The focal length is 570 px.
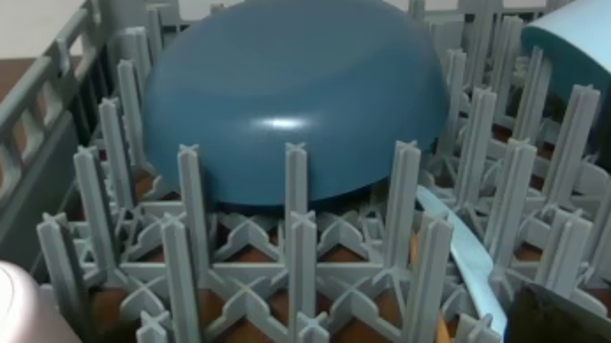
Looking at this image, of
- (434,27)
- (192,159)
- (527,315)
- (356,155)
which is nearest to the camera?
(527,315)

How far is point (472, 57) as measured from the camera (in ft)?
1.671

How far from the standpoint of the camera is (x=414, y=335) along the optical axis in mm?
275

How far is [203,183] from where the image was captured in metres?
0.290

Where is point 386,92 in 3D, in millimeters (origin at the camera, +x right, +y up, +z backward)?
(41, 42, -308)

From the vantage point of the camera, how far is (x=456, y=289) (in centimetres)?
30.1

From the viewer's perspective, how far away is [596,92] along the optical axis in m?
0.327

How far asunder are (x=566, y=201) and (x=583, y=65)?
80mm

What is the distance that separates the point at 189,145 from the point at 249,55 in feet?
0.226

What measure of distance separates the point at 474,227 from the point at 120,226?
21.0cm

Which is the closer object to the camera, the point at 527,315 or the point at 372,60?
the point at 527,315

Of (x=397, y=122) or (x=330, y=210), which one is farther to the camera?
(x=330, y=210)

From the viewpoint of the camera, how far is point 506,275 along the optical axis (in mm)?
314

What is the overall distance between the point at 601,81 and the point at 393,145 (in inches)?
5.06

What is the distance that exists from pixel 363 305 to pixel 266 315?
48 millimetres

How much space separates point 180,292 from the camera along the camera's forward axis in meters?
0.256

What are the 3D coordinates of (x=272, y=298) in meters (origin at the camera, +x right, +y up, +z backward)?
(-0.019, -0.068, -0.316)

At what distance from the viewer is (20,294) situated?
179 millimetres

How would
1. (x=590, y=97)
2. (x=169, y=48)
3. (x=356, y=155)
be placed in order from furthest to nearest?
1. (x=169, y=48)
2. (x=590, y=97)
3. (x=356, y=155)

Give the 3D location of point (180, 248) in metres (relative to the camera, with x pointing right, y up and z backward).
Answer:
(-0.054, -0.033, -0.245)

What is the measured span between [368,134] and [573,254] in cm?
10.3

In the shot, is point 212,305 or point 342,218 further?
point 342,218

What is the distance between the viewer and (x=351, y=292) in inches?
11.64
